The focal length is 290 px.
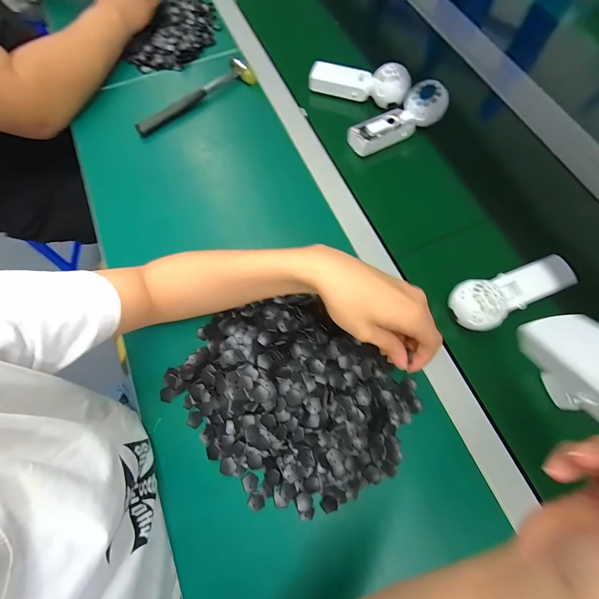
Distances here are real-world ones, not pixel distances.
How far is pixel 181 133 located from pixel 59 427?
495 millimetres

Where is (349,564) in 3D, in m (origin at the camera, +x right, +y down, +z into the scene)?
(0.054, 0.282, 0.311)

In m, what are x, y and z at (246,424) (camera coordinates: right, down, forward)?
(-0.062, 0.146, 0.340)

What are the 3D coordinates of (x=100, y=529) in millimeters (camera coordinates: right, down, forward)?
(-144, 167, 212)

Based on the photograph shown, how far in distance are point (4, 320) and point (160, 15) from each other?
2.332ft

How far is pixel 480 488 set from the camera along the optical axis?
30.7 cm

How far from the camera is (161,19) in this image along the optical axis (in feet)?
1.950

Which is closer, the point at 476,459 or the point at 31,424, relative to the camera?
the point at 31,424

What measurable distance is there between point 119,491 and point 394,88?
65.5 centimetres

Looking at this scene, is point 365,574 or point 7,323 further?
point 365,574

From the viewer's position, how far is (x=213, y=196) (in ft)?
1.794

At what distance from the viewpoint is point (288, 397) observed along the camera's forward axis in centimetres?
33.7

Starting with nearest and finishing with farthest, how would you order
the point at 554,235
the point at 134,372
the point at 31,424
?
the point at 31,424, the point at 134,372, the point at 554,235

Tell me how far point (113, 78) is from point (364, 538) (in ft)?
2.805

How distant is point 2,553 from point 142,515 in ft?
0.430

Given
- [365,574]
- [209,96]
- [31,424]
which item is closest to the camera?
[31,424]

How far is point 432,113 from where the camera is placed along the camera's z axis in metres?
0.486

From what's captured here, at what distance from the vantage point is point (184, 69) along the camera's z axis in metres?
0.579

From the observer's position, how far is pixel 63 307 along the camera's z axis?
253 millimetres

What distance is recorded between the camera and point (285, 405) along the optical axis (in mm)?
335

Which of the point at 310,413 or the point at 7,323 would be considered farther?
the point at 310,413

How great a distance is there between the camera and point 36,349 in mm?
240

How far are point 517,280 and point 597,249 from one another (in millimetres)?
370
